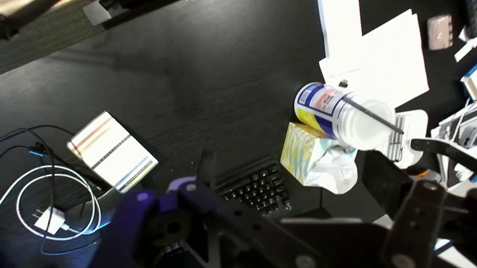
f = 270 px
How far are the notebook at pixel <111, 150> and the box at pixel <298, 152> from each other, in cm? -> 40.4 cm
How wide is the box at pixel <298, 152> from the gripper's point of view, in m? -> 0.110 m
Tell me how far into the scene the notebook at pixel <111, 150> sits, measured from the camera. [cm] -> 56.3 cm
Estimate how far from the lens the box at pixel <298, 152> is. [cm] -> 62.9 cm
